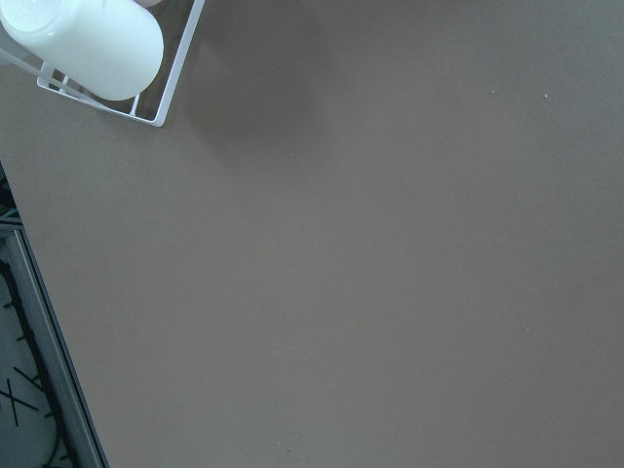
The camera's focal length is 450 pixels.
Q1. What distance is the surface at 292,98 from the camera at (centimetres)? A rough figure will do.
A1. 40 centimetres

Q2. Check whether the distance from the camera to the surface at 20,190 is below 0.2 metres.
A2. no

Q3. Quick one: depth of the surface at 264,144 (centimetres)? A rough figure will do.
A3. 41 centimetres

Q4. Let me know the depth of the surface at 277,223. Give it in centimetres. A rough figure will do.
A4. 40 centimetres

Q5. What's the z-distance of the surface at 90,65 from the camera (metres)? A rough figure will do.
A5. 0.32 metres

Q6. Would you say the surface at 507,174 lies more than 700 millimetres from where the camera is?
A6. no

